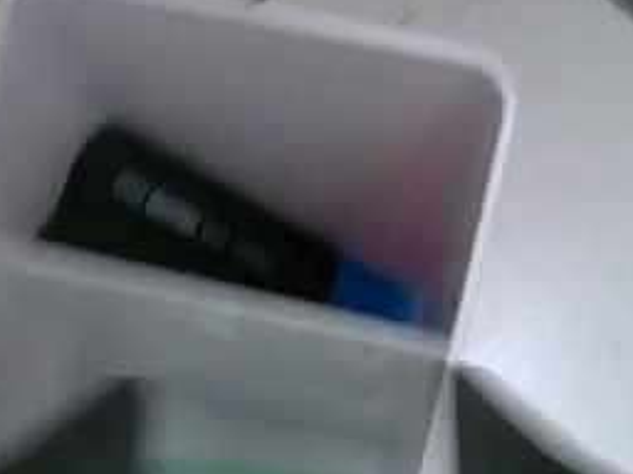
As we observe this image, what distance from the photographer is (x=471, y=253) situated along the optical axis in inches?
7.06

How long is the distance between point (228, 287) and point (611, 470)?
0.129m

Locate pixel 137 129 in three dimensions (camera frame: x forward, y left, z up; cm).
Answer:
(22.9, 4.1, 2.5)

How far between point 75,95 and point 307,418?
85 mm

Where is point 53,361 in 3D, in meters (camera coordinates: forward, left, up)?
(0.206, 0.055, -0.026)

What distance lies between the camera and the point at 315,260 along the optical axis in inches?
10.04

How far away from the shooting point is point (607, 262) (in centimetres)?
30.8

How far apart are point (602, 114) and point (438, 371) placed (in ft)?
0.582

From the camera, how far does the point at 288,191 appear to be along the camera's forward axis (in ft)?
0.792

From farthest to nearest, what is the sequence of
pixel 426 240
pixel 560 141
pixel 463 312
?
pixel 560 141 > pixel 426 240 > pixel 463 312

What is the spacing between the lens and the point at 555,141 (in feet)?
1.061

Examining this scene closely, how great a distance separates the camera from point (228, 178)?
24.2cm

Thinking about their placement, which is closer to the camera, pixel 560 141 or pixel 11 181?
pixel 11 181

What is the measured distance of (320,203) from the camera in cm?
24.2

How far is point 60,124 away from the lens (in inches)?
8.44

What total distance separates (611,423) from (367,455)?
0.392 feet

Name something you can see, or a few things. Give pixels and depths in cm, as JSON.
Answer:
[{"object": "white two-compartment box", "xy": [238, 40], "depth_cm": 18.6}, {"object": "black-blue-pink marker", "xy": [189, 225], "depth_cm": 23.4}]

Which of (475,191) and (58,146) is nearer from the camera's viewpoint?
(475,191)
